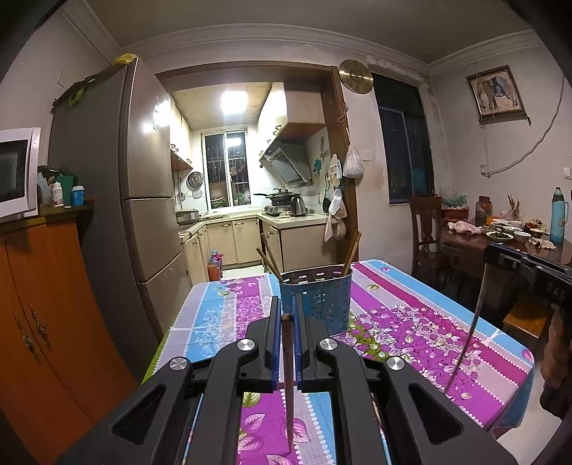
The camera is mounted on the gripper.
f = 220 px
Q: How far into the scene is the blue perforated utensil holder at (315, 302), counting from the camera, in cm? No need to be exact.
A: 42 centimetres.
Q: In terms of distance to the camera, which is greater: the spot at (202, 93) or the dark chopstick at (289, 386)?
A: The spot at (202, 93).
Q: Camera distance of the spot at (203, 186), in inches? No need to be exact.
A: 133 inches.
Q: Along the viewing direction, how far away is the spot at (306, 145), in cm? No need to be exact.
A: 239 centimetres.
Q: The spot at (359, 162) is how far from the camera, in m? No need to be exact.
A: 1.56 metres.
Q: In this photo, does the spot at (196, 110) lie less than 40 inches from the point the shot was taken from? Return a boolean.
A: False
